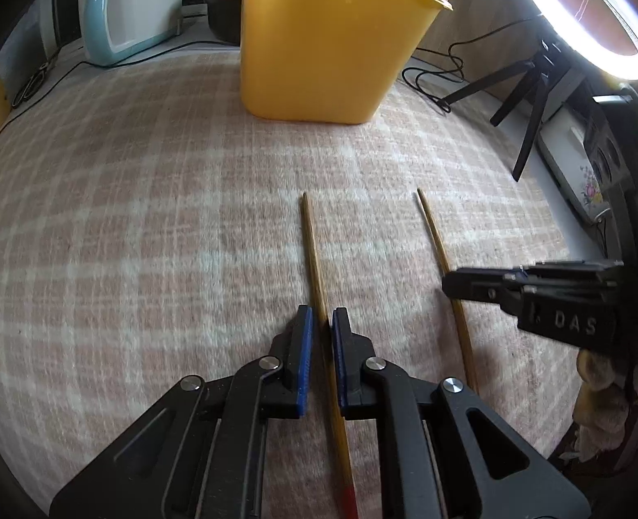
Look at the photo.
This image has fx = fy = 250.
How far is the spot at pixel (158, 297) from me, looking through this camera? 11.6 centimeters
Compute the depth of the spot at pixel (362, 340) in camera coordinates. 9.5 centimeters
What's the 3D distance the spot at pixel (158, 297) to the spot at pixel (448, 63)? 62.7 centimeters
